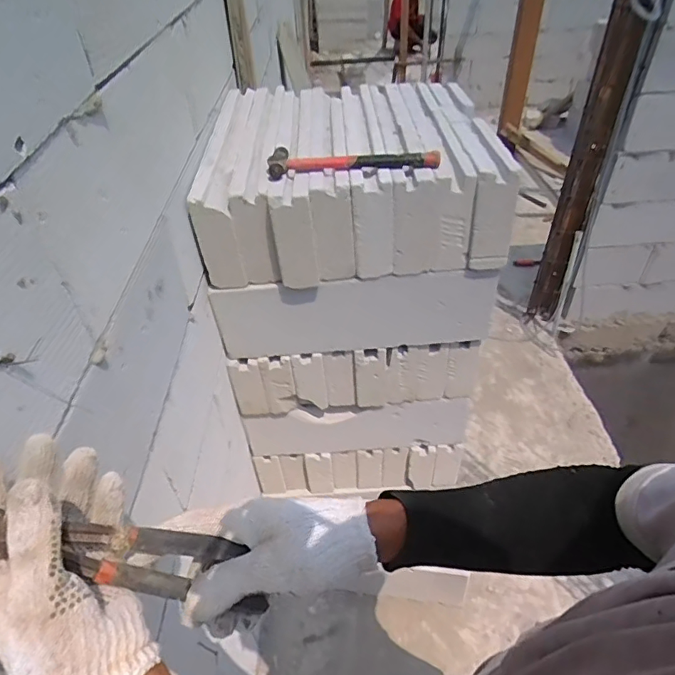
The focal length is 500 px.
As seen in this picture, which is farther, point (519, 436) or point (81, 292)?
point (519, 436)

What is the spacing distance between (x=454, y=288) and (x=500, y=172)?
0.798 feet

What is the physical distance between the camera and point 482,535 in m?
0.404

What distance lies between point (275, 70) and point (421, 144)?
4.460 ft

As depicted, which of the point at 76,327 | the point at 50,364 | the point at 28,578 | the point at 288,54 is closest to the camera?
the point at 28,578

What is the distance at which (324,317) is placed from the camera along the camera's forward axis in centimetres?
106.1

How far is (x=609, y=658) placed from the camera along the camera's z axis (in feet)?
0.817

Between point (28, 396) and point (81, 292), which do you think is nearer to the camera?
point (28, 396)

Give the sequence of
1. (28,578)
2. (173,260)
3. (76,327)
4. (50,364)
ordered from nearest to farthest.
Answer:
(28,578) → (50,364) → (76,327) → (173,260)

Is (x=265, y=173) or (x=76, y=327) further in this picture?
(x=265, y=173)

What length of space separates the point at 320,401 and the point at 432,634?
774mm

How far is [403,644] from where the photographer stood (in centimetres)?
139.3

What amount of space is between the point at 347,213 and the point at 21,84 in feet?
1.755

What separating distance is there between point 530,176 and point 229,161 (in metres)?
2.138

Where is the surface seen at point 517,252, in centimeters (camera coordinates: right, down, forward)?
(90.3, -42.6, 248.5)

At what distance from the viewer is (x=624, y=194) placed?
1.826 meters

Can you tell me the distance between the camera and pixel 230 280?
0.982m

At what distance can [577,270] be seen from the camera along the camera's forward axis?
6.873 feet

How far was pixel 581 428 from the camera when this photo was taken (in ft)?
5.874

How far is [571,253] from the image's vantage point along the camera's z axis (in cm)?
205.8

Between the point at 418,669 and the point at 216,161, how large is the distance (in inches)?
53.80

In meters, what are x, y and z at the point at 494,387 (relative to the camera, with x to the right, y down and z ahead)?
(0.635, 0.203, 2.008)

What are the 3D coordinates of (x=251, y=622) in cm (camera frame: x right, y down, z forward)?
(-6.9, 22.9, 39.9)
